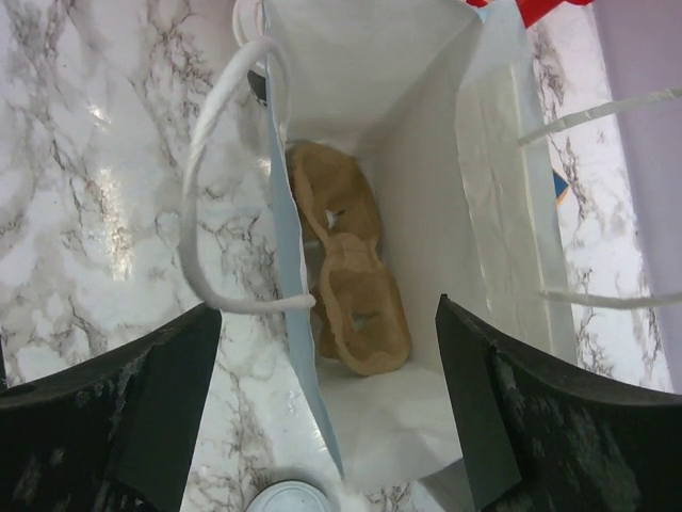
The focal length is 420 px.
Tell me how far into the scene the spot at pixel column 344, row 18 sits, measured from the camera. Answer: 229 mm.
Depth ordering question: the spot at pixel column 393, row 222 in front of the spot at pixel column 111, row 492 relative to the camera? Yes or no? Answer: No.
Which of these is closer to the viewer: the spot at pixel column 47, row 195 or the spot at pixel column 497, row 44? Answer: The spot at pixel column 497, row 44.
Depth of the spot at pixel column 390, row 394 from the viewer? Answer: 277 mm.
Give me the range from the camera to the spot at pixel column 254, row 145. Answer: 436 mm.
